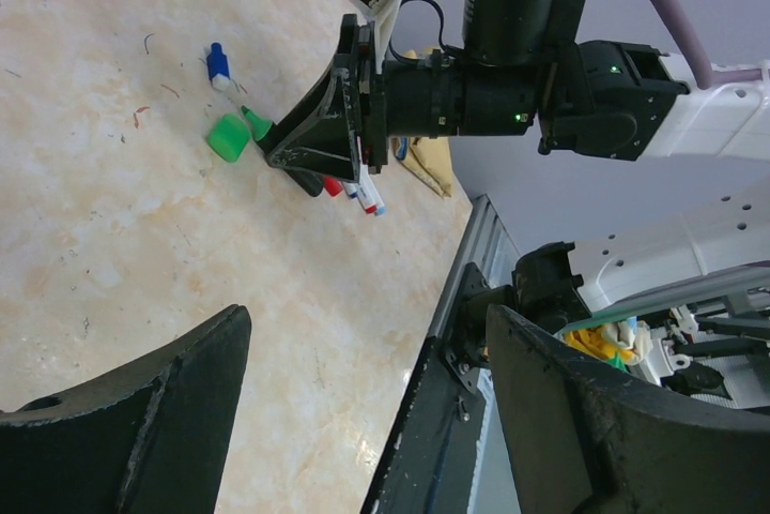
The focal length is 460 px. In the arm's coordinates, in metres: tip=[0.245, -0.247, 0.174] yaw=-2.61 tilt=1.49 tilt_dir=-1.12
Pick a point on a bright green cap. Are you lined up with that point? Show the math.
Bright green cap: pixel (228, 138)
Going straight down, the gripper lands at: (138, 411)
Error right in the picture ≈ 0.003 m
Error up in the picture ≈ 0.199 m
Picture right, in the arm's axes = (cos(yaw), sin(yaw)) = (cos(-2.61), sin(-2.61)) = (-0.862, -0.507)
Picture up, in the arm's axes = (-sin(yaw), cos(yaw)) = (0.507, -0.862)
Move = error right · picture right + error up · picture up = 0.003 · (-0.862, -0.507) + 0.199 · (0.507, -0.862) = (0.098, -0.173) m
New position = tip + move = (0.245, -0.247) + (0.098, -0.173) = (0.343, -0.420) m
Length of the move = √(0.098² + (-0.173)²) = 0.199 m
Lined up (within 0.02 m)? 0.199 ≥ 0.02, so no
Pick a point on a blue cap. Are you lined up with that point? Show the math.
Blue cap: pixel (216, 61)
Going straight down, the gripper lands at: (138, 411)
Error right in the picture ≈ -0.022 m, ignoring height (the point only appears right of the landing spot because of the viewpoint)
Error up in the picture ≈ 0.269 m
Picture right, in the arm's axes = (cos(yaw), sin(yaw)) = (cos(-2.61), sin(-2.61)) = (-0.862, -0.507)
Picture up, in the arm's axes = (-sin(yaw), cos(yaw)) = (0.507, -0.862)
Move = error right · picture right + error up · picture up = -0.022 · (-0.862, -0.507) + 0.269 · (0.507, -0.862) = (0.155, -0.221) m
New position = tip + move = (0.245, -0.247) + (0.155, -0.221) = (0.400, -0.468) m
Length of the move = √(0.155² + (-0.221)²) = 0.270 m
Lined up (within 0.02 m)? 0.270 ≥ 0.02, so no
